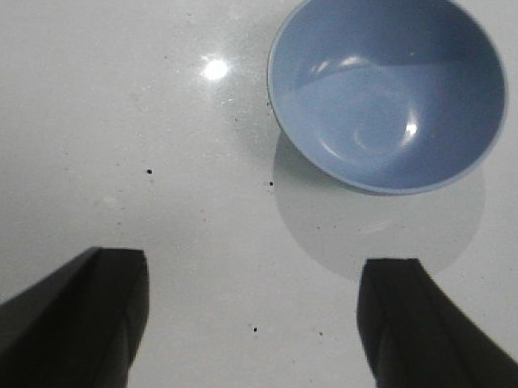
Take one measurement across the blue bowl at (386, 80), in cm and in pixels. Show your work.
Physical size ~ 13.3 cm
Edge pixels: (269, 86), (504, 86)
Size in pixels = 504 - 269 = 235 px
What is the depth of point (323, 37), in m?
0.320
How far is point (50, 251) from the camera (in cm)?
29.6
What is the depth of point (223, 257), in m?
0.298
